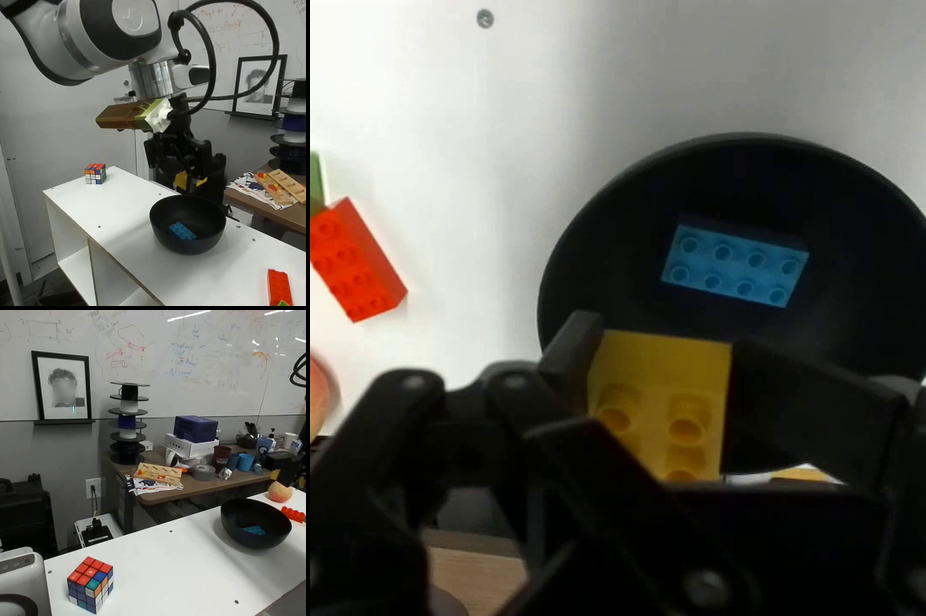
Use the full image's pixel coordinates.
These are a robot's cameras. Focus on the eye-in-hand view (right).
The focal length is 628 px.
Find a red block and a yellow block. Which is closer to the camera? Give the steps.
Red block: pixel (352, 261), depth ~ 34.4 cm
Yellow block: pixel (666, 402), depth ~ 14.4 cm
Comparison: 14.4 < 34.4
Closer to the camera: yellow block
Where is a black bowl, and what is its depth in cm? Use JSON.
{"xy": [584, 256], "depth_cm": 30.4}
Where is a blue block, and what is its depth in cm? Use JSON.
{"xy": [734, 265], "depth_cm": 29.6}
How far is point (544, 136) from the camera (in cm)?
31.2
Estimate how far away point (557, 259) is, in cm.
28.6
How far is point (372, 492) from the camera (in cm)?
9.0
